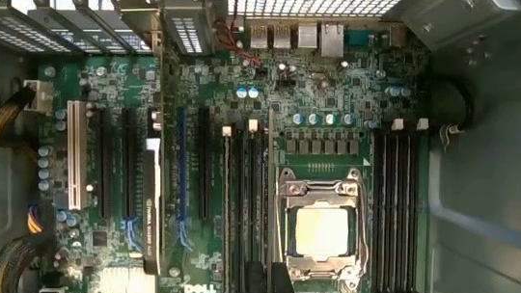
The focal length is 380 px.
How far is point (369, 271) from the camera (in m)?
0.317
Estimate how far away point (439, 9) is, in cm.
22.0
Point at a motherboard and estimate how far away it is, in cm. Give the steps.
Pixel: (189, 168)
Endpoints: (38, 201), (426, 168)
Apparent size = √((426 - 38)² + (201 - 168)²) = 389 px
Physical size ≈ 32.2 cm
Distance = focal length · physical size / apparent size = 380 · 32.2 / 389 = 31.5 cm
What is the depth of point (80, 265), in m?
0.313
